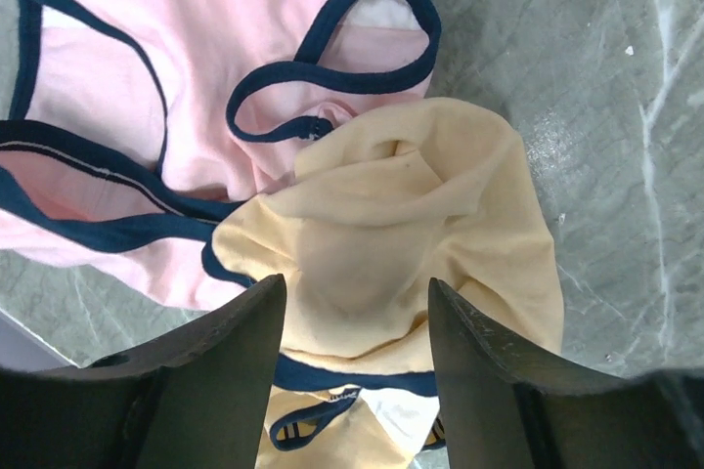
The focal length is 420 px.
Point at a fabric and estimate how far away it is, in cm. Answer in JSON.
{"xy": [407, 207], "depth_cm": 13.7}
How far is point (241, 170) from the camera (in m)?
0.16
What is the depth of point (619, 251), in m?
0.17
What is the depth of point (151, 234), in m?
0.19
